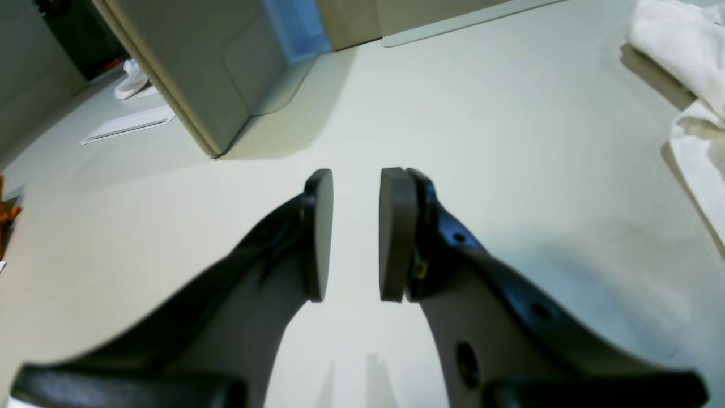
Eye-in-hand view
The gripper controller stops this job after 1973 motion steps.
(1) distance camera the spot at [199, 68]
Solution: 0.399 m
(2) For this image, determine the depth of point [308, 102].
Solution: 0.471 m
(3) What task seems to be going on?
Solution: Possibly tidying or handling cloth on a table
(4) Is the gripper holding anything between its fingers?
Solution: No, nothing.
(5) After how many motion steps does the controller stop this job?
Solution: The controller stops the job after 1973 motion steps.
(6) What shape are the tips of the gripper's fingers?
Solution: The fingertips are narrow, flat-faced and upright, like thin slabs.
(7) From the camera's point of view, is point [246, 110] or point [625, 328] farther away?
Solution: point [246, 110]
